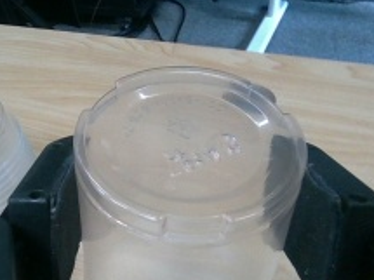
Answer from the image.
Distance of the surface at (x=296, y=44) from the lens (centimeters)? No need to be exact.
Roughly 154 centimeters.
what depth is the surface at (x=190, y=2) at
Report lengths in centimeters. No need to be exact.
I'd estimate 193 centimeters.
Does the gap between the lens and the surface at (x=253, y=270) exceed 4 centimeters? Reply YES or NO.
YES
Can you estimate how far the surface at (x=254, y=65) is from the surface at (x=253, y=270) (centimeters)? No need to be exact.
35 centimeters or so.
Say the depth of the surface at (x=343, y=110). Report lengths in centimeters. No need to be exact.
Close to 36 centimeters.
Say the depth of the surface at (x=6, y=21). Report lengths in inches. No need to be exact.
Estimated at 58 inches.
